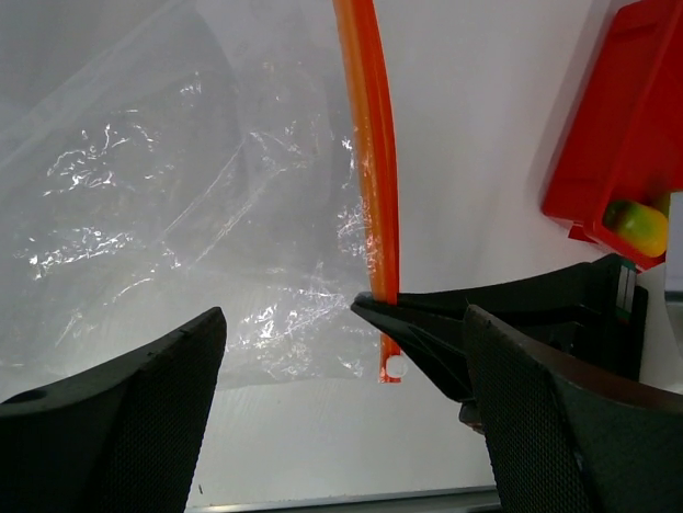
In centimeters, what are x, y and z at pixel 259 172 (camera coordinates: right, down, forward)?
(-6.4, -6.6, 33.8)

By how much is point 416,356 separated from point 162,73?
24.7 cm

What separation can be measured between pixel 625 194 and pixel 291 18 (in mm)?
514

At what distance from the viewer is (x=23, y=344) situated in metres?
0.28

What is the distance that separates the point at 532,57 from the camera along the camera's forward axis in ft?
1.47

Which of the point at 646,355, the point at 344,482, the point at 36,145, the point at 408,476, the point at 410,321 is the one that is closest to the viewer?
the point at 646,355

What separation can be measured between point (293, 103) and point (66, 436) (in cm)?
31.1

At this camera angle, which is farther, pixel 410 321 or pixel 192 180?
pixel 192 180

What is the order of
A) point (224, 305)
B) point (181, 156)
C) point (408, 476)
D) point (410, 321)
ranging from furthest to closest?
1. point (408, 476)
2. point (224, 305)
3. point (181, 156)
4. point (410, 321)

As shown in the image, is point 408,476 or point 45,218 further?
point 408,476

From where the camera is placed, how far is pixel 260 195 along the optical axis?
0.34 m

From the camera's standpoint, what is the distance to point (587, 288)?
0.17m

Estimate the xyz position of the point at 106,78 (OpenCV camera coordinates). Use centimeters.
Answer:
(-15.0, -11.4, 27.5)

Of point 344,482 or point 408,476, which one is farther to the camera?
point 408,476

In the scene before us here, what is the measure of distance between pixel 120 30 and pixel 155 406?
0.27 meters

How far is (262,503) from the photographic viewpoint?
396mm

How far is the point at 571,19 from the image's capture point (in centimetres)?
46.4

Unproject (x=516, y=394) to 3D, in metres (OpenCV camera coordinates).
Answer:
(0.042, 0.033, 0.101)

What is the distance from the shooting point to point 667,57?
1.756 ft

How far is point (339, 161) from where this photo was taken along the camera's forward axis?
36.6 cm

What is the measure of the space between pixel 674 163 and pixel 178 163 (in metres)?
0.70

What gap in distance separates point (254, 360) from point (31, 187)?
0.660 ft

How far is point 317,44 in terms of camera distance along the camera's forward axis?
1.102 ft
